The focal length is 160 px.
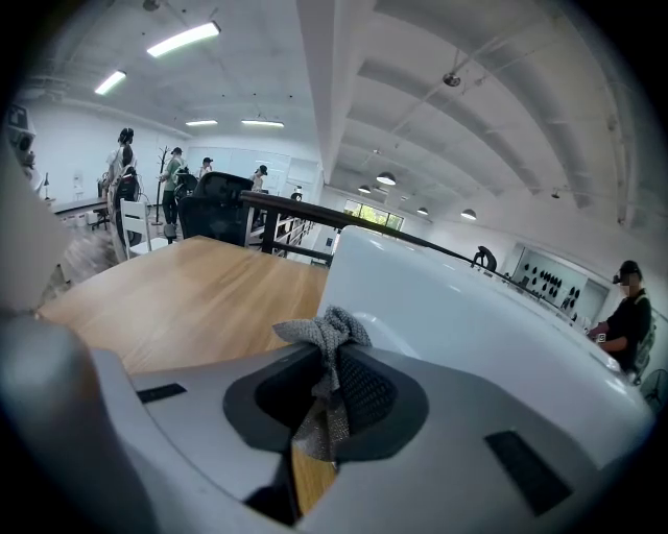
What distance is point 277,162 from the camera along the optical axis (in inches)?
167.29

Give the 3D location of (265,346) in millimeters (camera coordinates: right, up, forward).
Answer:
(-131, -159, 278)

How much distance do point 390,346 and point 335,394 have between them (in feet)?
0.189

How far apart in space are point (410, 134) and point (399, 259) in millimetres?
4729

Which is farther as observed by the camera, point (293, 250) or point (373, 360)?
point (293, 250)

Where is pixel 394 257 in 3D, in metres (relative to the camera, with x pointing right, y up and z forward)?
(0.039, 0.005, 0.096)

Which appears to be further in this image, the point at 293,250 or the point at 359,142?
the point at 359,142

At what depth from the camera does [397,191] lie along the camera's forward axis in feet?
18.036

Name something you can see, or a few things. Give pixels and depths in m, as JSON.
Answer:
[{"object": "grey knitted cloth", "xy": [326, 345], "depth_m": 0.099}]

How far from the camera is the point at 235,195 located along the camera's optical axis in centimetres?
75.9

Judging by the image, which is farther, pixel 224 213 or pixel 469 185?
pixel 469 185

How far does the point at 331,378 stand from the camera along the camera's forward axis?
0.097m

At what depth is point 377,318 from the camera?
0.105 metres

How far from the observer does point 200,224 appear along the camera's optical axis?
2.356 ft

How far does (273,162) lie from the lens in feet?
13.923

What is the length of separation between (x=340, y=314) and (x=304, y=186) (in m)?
5.411

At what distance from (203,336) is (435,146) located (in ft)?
16.844

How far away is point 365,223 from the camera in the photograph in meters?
0.782
